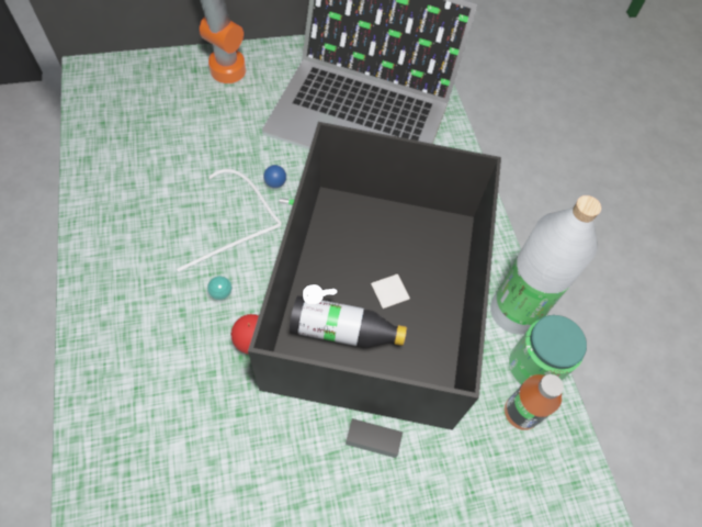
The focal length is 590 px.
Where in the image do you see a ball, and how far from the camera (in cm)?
(219, 288), 94.2 cm

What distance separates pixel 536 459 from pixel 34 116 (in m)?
2.114

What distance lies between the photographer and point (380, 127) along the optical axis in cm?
115.6

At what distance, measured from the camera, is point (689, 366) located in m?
1.831

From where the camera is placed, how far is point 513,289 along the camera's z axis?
0.879m

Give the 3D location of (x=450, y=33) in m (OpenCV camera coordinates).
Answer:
(0.191, -0.441, 1.121)

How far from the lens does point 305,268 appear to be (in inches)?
39.61

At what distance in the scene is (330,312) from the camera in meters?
0.903

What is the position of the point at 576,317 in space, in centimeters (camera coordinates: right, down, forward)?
(73.7, 17.8, 189.6)

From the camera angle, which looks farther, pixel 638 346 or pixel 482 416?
pixel 638 346

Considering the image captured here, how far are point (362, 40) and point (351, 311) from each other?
23.13 inches

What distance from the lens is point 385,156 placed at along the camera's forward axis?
0.980 metres

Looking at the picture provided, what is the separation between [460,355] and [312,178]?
0.372 metres

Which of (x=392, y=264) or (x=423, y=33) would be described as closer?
(x=392, y=264)

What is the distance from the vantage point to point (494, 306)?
0.967 meters

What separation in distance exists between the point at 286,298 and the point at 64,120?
58.2cm

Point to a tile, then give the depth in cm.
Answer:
[389,291], 98.9 cm

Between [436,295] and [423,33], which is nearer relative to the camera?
[436,295]

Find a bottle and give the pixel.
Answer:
(534, 401)

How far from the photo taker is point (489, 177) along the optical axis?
0.971 m
